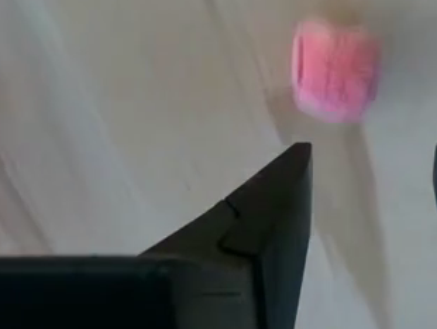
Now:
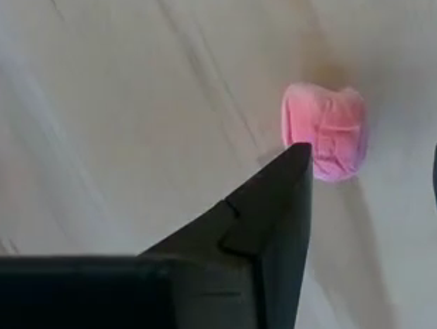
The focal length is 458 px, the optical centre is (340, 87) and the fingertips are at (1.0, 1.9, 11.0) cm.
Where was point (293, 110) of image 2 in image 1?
[306, 47]
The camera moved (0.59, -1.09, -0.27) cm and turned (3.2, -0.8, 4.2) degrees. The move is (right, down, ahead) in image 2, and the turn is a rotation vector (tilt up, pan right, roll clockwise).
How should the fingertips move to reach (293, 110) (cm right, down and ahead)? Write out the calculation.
In image 1: (306, 47)
Lens distortion: small
Without the rotation = (306, 47) rotated by (-3.2, 0.8, -4.2) degrees = (311, 75)
Shift in y = 75 - 110 = -35 px
Pixels from centre = 75 - 87 = -12 px
Depth = (focal length * move down - pixels from centre * move ahead) / shift = (458 * (-1.09) - (-12) * (-0.27)) / (-35) = (-499.22 - 3.24) / (-35) = -502.46 / (-35) = 14.4 cm
Right of the camera = (x - centre x) * depth / focal length = (293 - 340) * 14.4 / 458 = -1.5 cm
Down from the camera = (y - centre y) * depth / focal length = (110 - 87) * 14.4 / 458 = 0.7 cm
Offset = (right, down, depth) - fingertips = (-1.5, 0.7, 14.4) - (1.0, 1.9, 11.0) = (-2.5, -1.2, 3.4) cm
Between the fingers? no
